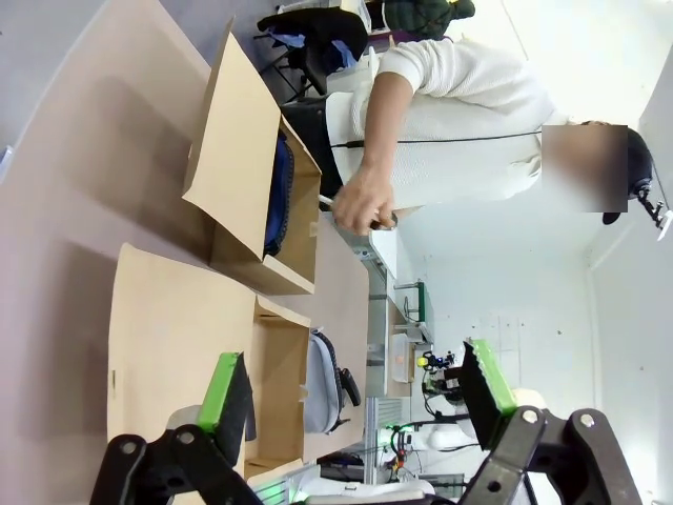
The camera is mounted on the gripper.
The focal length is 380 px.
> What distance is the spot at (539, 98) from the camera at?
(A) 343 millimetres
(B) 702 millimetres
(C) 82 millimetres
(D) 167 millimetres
B
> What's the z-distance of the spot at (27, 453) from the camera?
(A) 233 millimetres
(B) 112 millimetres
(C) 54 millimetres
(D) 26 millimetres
A
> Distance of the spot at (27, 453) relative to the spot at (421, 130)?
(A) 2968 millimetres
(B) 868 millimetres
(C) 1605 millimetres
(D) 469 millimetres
B
